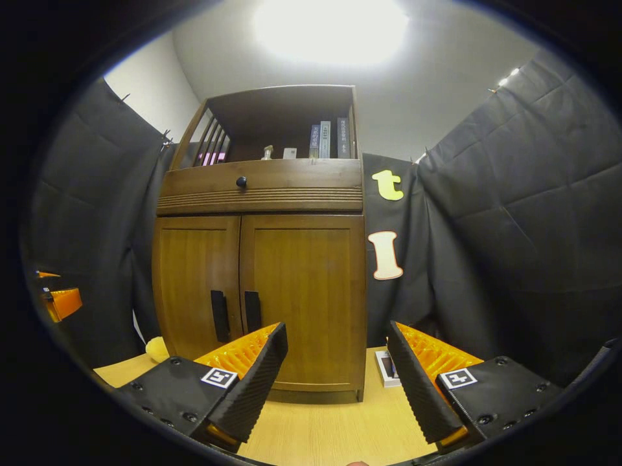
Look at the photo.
From where this photo was taken, how far away is pixel column 232, row 244? In centimetres, please. Round it. Number only.
Answer:
45
From where this photo was taken, how far away is pixel column 448, row 185? In centimetres, please. Round it. Number only.
Answer:
94
From where this photo was taken, how far away is pixel column 259, row 362? In centimetres, please. Round it. Number only.
Answer:
9
